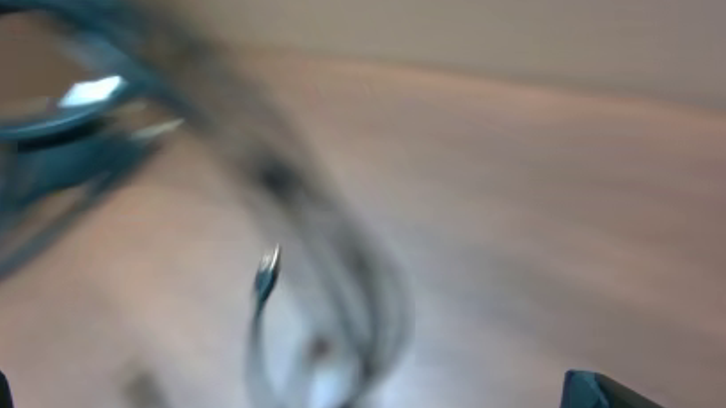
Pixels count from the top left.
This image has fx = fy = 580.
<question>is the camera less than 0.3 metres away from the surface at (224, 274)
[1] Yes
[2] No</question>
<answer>[2] No</answer>
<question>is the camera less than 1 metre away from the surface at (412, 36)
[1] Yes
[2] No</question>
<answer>[1] Yes</answer>
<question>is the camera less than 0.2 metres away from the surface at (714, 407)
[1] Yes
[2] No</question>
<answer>[2] No</answer>
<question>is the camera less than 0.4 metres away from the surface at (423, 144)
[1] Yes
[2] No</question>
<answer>[2] No</answer>
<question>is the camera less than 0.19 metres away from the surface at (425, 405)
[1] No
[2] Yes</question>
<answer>[1] No</answer>
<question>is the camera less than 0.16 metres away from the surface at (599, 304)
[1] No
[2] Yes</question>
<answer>[1] No</answer>
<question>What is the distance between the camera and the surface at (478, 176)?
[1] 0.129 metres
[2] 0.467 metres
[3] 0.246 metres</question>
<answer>[2] 0.467 metres</answer>
